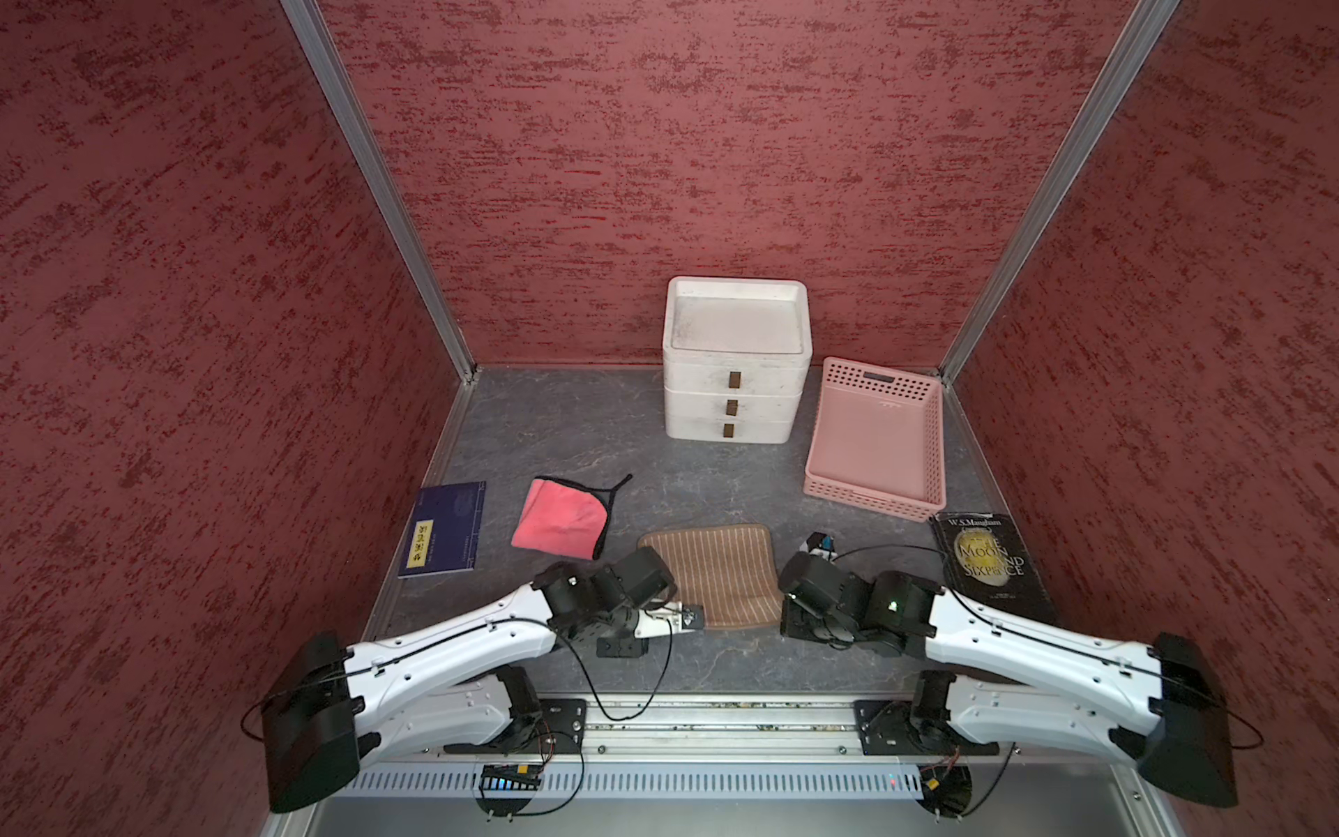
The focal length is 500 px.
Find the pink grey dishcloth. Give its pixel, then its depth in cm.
(559, 517), 95.7 cm
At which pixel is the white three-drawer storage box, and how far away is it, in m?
(737, 351), 0.915 m
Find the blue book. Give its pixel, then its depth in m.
(443, 536), 0.943 m
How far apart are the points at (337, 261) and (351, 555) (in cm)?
48.3
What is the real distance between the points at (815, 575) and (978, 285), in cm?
83.8
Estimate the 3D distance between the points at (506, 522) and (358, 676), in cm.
54.7
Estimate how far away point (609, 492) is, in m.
1.007
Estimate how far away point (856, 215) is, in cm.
95.7
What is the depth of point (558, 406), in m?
1.162
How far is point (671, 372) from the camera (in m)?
0.948
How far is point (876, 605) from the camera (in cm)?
55.1
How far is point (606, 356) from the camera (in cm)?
124.7
